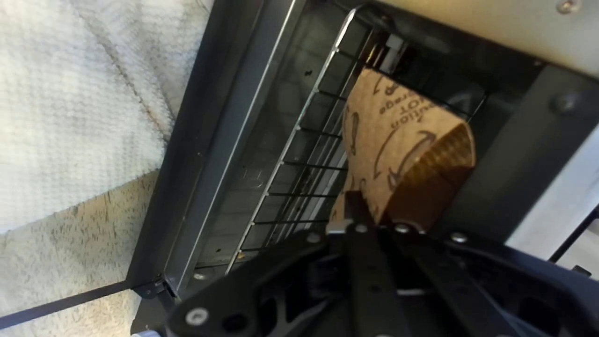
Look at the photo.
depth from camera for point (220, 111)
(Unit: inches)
9.2 inches
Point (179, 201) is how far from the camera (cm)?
25.6 centimeters
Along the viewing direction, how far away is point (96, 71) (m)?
0.186 meters
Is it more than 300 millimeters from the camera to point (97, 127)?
no
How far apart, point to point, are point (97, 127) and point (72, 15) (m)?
0.062 meters
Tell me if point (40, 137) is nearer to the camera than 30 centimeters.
yes
